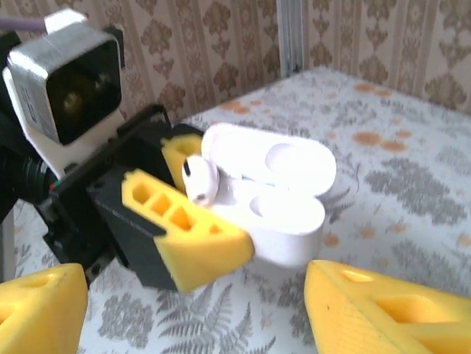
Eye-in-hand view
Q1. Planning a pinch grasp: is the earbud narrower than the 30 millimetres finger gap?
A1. yep

